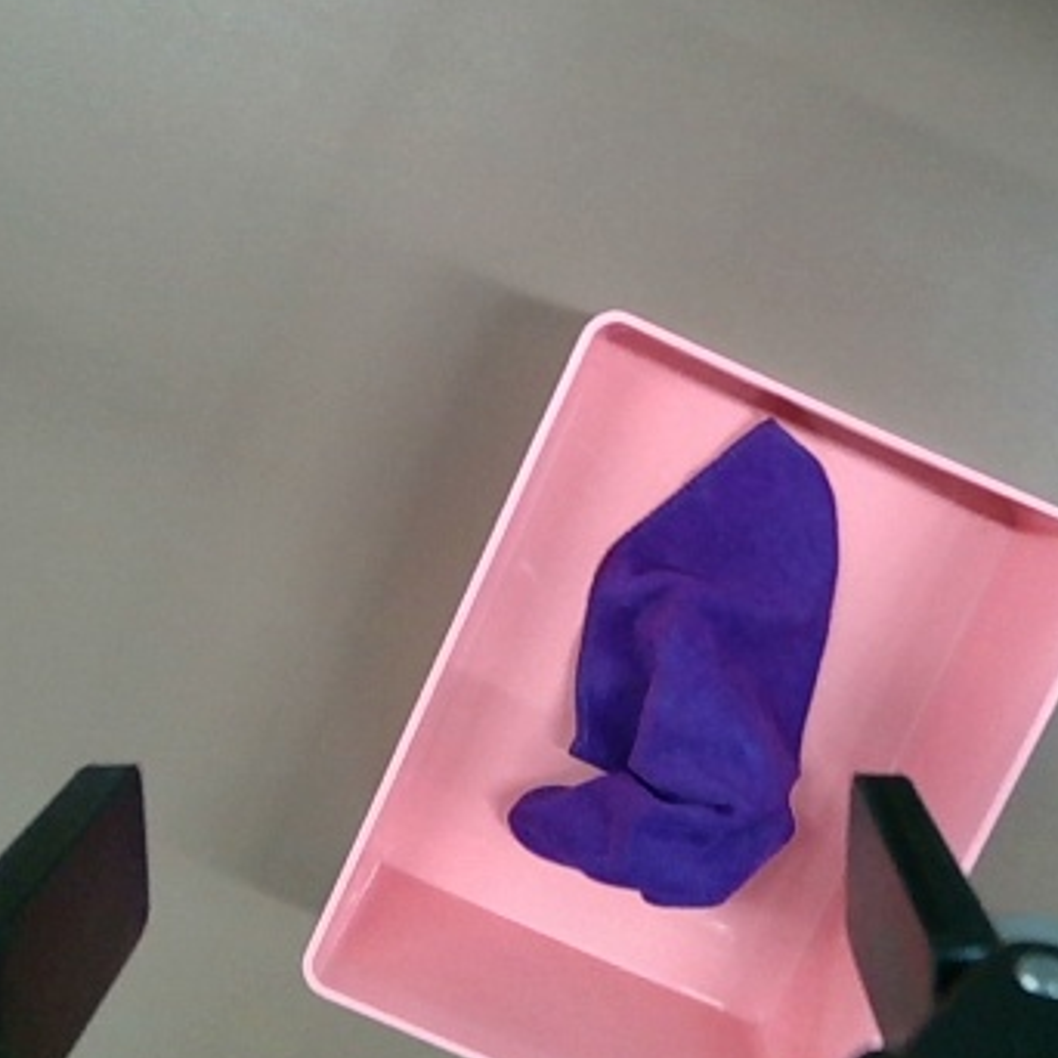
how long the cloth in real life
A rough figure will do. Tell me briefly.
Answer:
A ruler laid along the cloth would read about 22 centimetres.
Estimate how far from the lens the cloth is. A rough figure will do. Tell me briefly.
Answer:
The cloth lies at roughly 55 centimetres from the camera.
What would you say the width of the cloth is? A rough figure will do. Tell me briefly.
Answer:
Width-wise, the cloth comes in at 12 centimetres.
